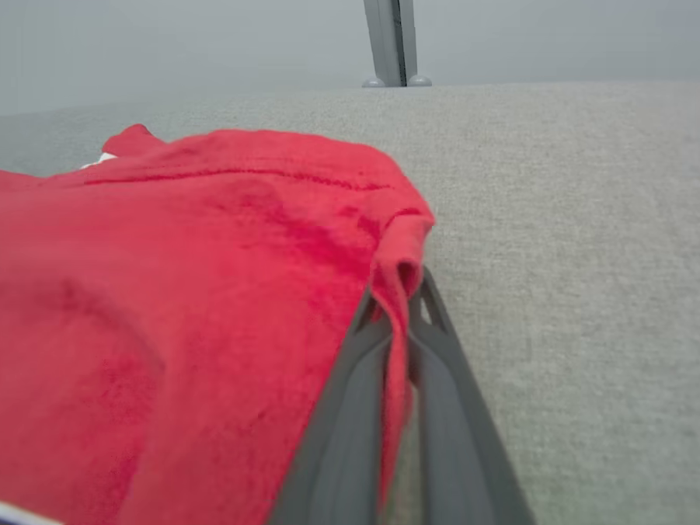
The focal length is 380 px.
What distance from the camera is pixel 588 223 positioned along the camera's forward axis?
5.87 inches

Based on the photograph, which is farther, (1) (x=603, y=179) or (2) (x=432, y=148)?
(2) (x=432, y=148)

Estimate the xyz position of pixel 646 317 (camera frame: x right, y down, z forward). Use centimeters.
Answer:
(10.2, 1.9, 11.8)

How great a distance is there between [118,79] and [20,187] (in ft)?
1.841

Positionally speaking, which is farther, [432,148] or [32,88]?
[32,88]

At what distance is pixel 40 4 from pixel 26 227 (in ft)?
2.124

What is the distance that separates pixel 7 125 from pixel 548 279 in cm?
46.9

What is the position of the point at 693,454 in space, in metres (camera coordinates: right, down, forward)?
(0.094, 0.054, 0.091)

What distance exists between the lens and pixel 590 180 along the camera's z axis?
0.545 ft

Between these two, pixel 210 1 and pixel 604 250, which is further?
pixel 210 1

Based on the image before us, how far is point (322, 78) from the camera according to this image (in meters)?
0.569

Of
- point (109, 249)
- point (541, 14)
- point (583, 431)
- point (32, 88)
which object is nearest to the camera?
point (583, 431)

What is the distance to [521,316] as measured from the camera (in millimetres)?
128

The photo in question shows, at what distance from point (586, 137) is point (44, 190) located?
282 millimetres

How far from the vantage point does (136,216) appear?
17.5 centimetres

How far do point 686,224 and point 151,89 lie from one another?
2.483ft

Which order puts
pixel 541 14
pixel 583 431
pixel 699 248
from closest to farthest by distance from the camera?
pixel 583 431 → pixel 699 248 → pixel 541 14

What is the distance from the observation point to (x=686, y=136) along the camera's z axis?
177mm

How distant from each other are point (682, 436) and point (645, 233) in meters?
0.082

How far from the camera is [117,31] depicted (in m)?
0.602

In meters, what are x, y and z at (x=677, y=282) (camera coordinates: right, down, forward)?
(0.120, 0.008, 0.123)

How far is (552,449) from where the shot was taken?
10.1 centimetres

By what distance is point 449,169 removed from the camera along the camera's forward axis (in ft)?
0.623
